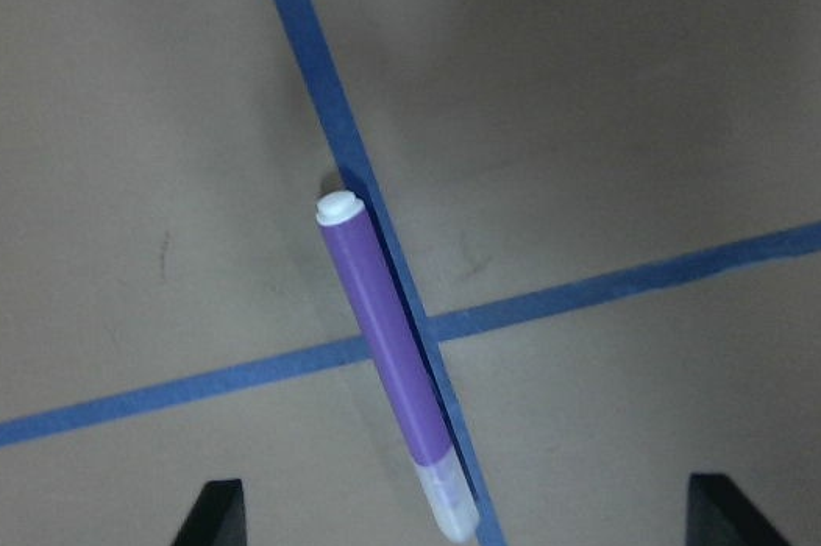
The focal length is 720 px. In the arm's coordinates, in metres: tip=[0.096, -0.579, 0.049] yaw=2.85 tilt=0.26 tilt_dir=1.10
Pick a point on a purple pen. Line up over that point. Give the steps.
Purple pen: pixel (350, 237)
Spot straight below the gripper: (456, 335)
Error right in the image ≈ -0.030 m
Error up in the image ≈ 0.037 m
Image right, in the arm's axes = (cos(yaw), sin(yaw)) = (cos(2.85), sin(2.85)) = (-0.958, 0.287)
Image up, in the arm's axes = (-sin(yaw), cos(yaw)) = (-0.287, -0.958)
Move = error right · image right + error up · image up = -0.030 · (-0.958, 0.287) + 0.037 · (-0.287, -0.958) = (0.018, -0.044) m
Target = tip + move = (0.096, -0.579) + (0.018, -0.044) = (0.114, -0.623) m
Length of the move = √(0.018² + (-0.044)²) = 0.048 m
Lined up already (within 0.02 m)? 0.048 ≥ 0.02, so no
